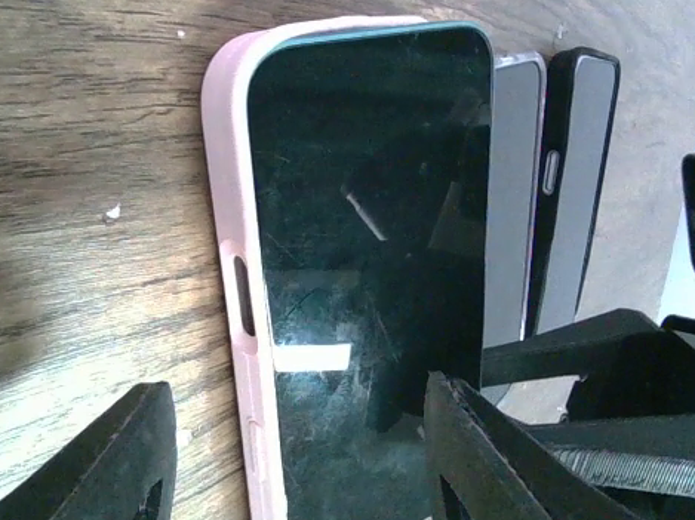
<question>Along the approach direction, how far is the pink rubbery phone case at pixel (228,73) past the fingertips? Measure in inches. Round it.</question>
<answer>1</answer>
<question>how far should the hand go to the side and up or down to be in front of the pink rubbery phone case
Measure in inches. Round it. Count right and down as positive.</question>
<answer>[+0, -2]</answer>
